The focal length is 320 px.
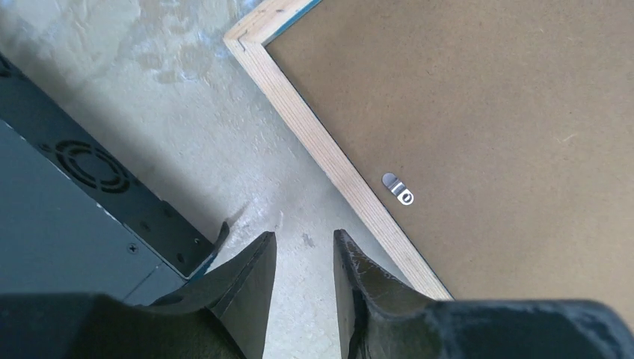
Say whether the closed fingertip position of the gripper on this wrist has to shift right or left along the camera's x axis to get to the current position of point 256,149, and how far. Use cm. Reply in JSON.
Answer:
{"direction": "left", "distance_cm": 3.0}

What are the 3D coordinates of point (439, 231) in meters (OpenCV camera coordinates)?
(0.070, 0.029, 0.191)

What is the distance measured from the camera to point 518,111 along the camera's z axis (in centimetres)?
18.2

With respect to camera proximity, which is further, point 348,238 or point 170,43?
point 170,43

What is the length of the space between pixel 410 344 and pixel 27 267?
19.1cm

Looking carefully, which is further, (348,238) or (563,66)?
(563,66)

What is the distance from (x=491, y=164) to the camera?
0.18m

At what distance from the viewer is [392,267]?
20.1 cm

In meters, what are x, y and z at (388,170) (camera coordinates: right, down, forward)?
(0.038, -0.007, 0.183)

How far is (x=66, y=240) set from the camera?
150 millimetres

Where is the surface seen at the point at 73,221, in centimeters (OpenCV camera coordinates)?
(-11.6, 1.8, 14.9)

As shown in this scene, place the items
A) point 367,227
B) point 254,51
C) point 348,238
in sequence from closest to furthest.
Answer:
point 348,238 → point 254,51 → point 367,227

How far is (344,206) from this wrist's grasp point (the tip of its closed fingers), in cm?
5.3

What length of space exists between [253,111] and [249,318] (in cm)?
12.6

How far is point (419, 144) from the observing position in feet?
0.59

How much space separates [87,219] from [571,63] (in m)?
0.26

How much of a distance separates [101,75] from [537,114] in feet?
0.81

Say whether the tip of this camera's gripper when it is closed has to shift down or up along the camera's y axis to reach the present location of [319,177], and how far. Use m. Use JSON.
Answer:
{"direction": "up", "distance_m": 0.028}

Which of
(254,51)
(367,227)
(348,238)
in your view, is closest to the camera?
(348,238)

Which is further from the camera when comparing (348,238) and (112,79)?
(112,79)

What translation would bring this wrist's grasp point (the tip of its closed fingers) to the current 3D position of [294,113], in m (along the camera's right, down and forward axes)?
(-0.006, -0.060, 0.016)

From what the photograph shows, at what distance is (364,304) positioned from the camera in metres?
0.07

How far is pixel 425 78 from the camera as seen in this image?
0.566 ft

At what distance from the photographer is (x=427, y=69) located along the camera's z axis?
0.563 ft

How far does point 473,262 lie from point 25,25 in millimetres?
286

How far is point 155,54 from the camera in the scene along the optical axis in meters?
0.18

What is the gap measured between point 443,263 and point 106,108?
21.8 centimetres
